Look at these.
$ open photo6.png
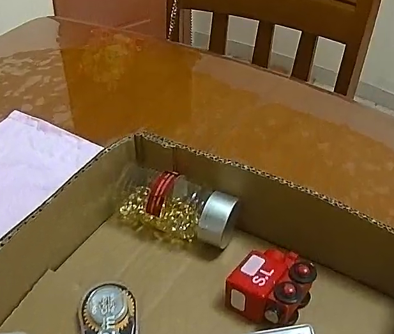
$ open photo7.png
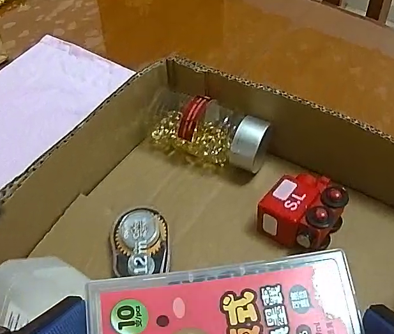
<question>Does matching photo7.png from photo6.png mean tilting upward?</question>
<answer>no</answer>
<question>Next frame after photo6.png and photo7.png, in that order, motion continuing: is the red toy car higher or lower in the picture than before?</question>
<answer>higher</answer>
